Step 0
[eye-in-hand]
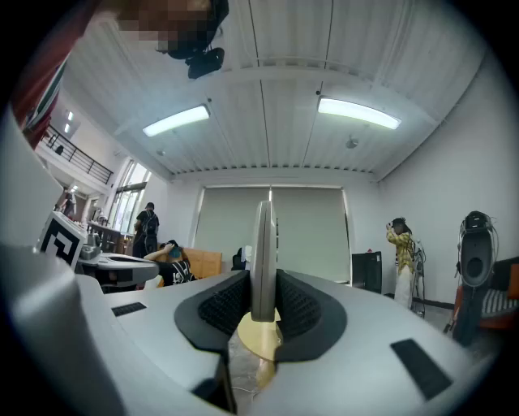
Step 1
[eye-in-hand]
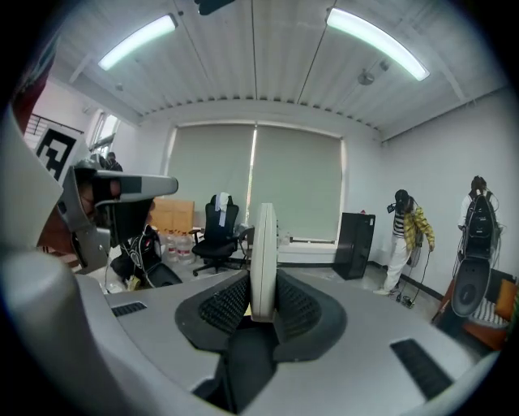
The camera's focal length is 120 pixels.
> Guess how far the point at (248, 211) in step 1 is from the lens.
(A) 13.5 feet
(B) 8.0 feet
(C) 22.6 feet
B
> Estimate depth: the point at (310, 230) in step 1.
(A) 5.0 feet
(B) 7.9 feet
B
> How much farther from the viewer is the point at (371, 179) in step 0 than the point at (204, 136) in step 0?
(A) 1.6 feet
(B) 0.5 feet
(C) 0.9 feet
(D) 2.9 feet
A
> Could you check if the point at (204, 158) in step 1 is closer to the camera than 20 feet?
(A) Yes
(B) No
A
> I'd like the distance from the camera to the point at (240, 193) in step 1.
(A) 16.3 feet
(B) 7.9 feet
B
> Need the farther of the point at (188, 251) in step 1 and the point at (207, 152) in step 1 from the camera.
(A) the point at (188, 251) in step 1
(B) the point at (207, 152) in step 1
B
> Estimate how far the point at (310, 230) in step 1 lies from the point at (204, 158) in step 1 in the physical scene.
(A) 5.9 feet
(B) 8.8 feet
B
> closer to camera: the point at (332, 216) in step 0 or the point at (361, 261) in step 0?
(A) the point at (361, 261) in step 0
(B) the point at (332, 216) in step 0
A
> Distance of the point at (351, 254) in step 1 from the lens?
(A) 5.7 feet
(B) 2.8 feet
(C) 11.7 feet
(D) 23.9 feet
A
